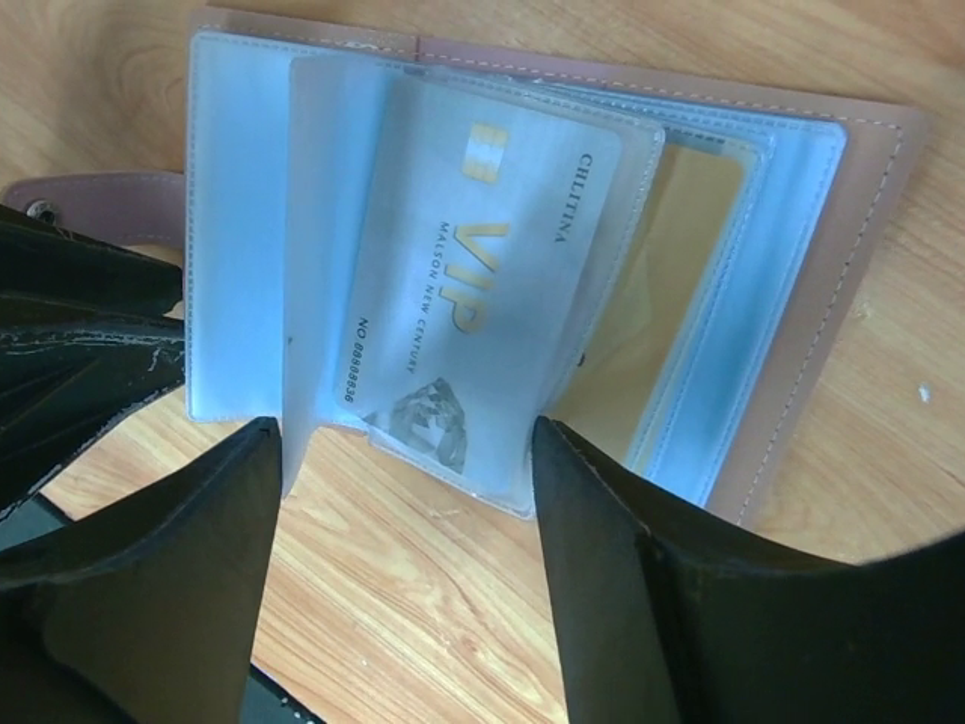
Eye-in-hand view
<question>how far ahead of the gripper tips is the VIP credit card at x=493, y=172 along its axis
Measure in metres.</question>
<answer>About 0.034 metres.</answer>
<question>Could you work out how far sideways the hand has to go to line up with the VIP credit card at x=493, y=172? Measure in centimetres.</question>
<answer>Right: 2.4 centimetres.</answer>
